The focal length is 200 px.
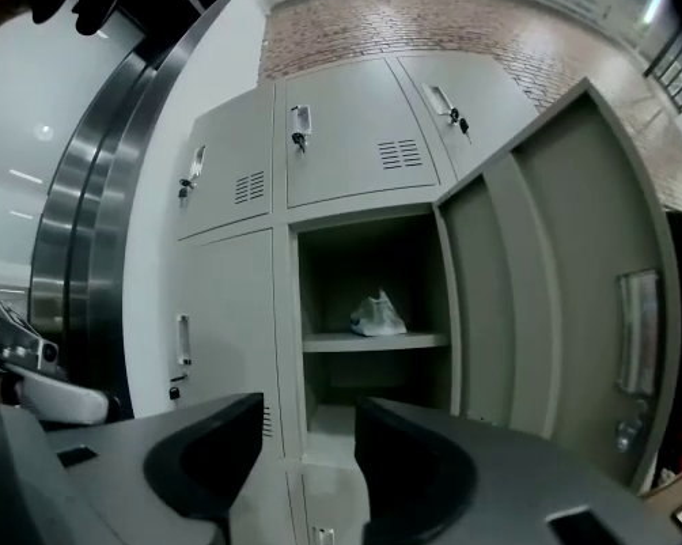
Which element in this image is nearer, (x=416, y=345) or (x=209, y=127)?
(x=416, y=345)

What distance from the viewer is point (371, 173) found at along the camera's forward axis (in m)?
0.347

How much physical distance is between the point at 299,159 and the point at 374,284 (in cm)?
46.3

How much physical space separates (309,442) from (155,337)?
43.0 centimetres

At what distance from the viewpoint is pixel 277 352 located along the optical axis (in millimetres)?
312

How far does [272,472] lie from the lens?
0.879 ft

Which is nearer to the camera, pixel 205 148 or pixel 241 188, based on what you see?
pixel 241 188

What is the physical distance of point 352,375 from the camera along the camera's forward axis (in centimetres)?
65.9

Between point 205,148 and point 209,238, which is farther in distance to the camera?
point 205,148

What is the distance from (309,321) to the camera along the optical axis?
0.499 meters

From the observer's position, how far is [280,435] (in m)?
0.282

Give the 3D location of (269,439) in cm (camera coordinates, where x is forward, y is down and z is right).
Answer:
(28.2, 29.9, -12.3)

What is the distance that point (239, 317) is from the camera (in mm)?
335

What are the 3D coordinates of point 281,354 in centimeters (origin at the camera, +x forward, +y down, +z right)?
(31.1, 13.4, -9.7)

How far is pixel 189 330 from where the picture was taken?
13.77 inches

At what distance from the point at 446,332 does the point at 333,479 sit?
32.5cm

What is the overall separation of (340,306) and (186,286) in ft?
1.583

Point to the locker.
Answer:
(522, 292)
